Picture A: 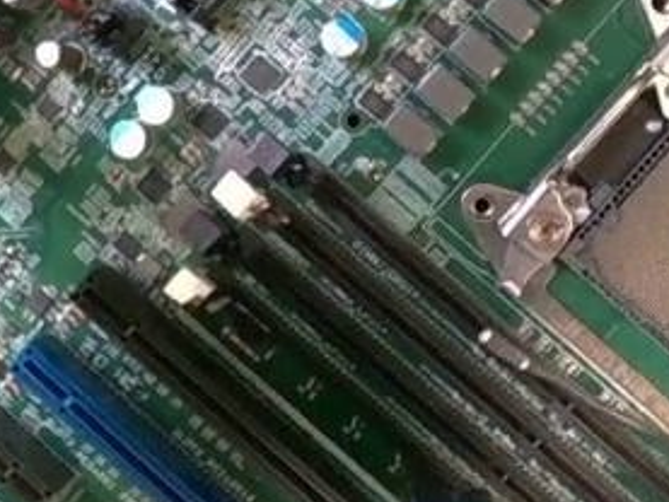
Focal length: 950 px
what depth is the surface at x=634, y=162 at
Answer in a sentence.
That's 19.5 cm.
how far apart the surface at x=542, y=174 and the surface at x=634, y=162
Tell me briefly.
Roughly 1.9 cm in a straight line.
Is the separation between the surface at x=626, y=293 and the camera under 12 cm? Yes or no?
no
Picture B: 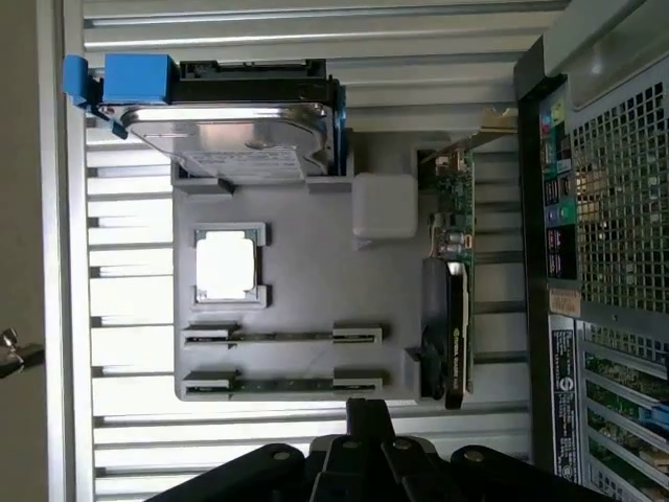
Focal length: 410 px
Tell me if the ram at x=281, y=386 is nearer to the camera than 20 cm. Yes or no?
no
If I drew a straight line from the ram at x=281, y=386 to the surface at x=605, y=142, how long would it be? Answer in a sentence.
The distance is about 26.4 cm.
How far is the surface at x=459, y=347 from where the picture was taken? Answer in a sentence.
I'd say 24.4 cm.
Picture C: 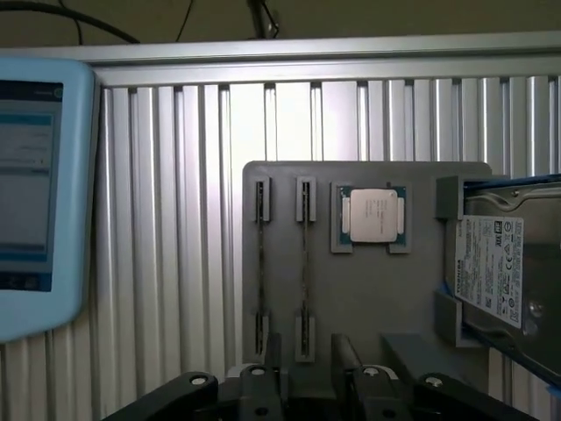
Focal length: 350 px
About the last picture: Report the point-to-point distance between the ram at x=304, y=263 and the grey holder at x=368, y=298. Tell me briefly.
Roughly 6.1 cm.
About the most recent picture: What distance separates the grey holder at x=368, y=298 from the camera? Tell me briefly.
About 28.9 cm.
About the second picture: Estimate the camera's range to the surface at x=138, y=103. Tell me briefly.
Depth: 16.9 cm.
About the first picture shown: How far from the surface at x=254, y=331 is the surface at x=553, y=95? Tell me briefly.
Straight line: 7.9 cm.
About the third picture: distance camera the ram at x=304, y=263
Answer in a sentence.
I'd estimate 28.8 cm.
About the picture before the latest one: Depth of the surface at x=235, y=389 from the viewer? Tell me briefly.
Maybe 30.0 cm.
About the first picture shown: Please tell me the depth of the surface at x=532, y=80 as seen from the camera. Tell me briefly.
Around 19.5 cm.
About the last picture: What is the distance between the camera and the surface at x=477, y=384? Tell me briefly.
Roughly 28.9 cm from the viewpoint.
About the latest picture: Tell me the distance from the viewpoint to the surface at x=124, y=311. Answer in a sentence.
The camera is 30.2 cm from the surface at x=124, y=311.
